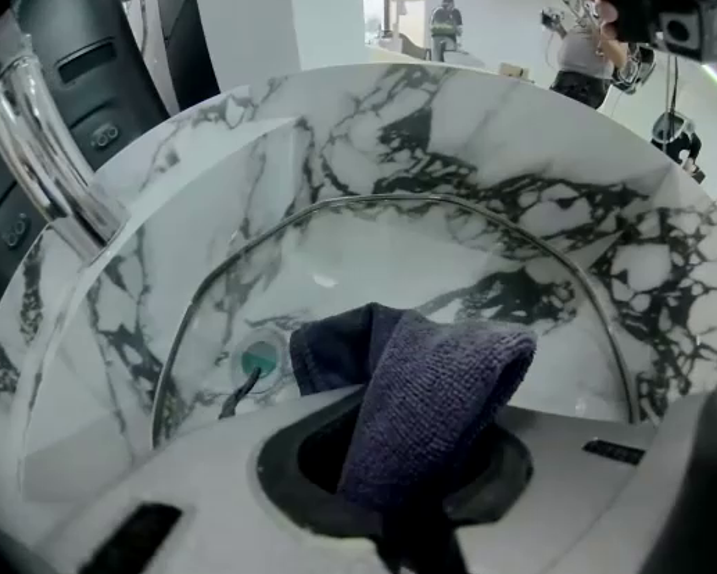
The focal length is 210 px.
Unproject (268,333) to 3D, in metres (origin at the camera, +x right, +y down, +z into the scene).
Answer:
(-0.085, 0.044, 0.191)

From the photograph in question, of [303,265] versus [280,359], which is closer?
[280,359]

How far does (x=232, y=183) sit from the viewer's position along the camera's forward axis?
0.142 m

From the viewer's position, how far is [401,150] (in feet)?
0.542

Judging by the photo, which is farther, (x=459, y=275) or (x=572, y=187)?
(x=459, y=275)

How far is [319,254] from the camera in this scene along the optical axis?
9.21 inches

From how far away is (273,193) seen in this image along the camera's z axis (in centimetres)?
18.3

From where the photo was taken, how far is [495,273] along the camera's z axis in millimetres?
187

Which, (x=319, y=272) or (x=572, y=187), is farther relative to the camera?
(x=319, y=272)

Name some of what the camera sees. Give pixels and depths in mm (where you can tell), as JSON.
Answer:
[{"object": "faucet", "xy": [40, 153]}, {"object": "drain", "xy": [260, 361], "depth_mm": 178}, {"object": "dark cloth", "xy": [436, 380]}]

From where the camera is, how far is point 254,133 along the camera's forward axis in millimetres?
151

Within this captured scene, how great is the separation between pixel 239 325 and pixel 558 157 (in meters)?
0.311

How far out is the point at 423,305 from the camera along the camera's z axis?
18.3 centimetres

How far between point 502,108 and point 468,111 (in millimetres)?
25

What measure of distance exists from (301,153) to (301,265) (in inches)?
4.63

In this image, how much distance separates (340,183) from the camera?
0.757ft

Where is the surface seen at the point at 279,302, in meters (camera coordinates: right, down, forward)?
(-0.079, 0.016, 0.207)

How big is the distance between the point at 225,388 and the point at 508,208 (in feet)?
0.996
